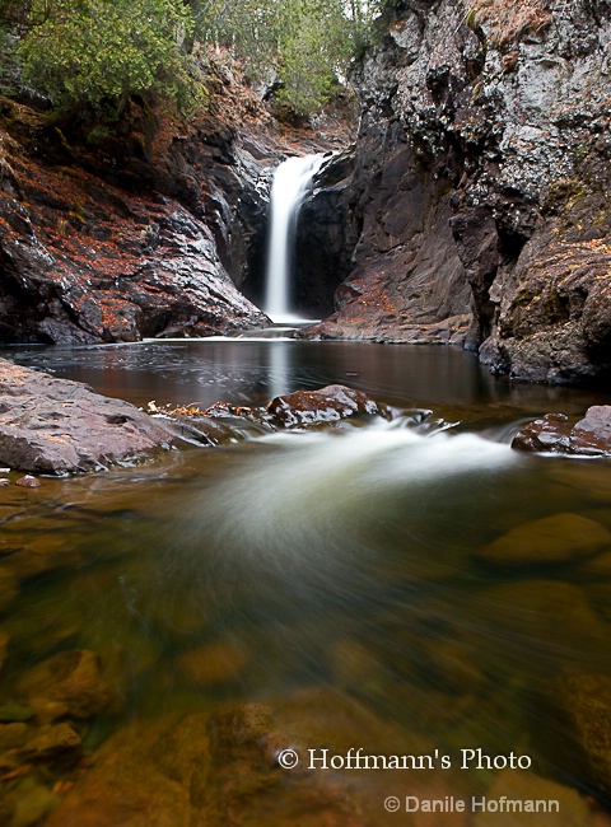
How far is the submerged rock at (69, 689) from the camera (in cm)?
160.4
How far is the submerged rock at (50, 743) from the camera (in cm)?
136.4
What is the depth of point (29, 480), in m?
3.42
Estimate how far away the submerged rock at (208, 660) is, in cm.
175.6
